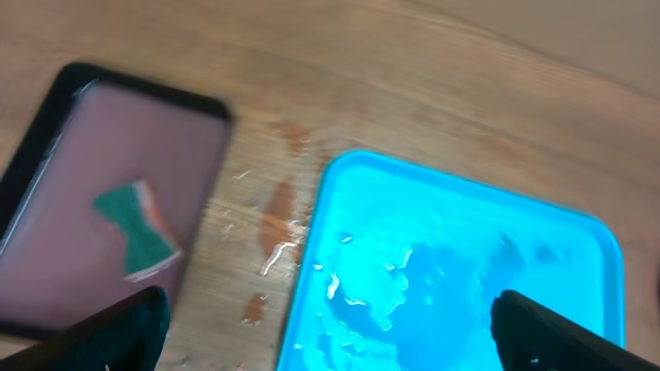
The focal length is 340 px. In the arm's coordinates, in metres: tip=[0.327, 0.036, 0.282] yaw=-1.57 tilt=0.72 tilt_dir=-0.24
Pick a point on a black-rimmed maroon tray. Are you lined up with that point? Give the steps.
Black-rimmed maroon tray: at (71, 206)
Where the gripper would land if lowered vertically: (277, 278)
Offset right in the image ~ -0.215 m
Offset up in the image ~ 0.071 m
Image right, in the arm's axes = (cos(yaw), sin(yaw)) = (cos(-1.57), sin(-1.57)) = (0.001, -1.000)
Image up, in the arm's axes = (-sin(yaw), cos(yaw)) = (1.000, 0.001)
Move = offset right * image right + offset up * image up = -0.215 * (0.001, -1.000) + 0.071 * (1.000, 0.001) = (0.071, 0.215) m
Goal = tip + move = (0.327, 0.036) + (0.071, 0.215) = (0.398, 0.251) m
Length of the move = sqrt(0.071**2 + 0.215**2) = 0.226 m
Lined up (within 0.02 m)? 0.226 >= 0.02, so no
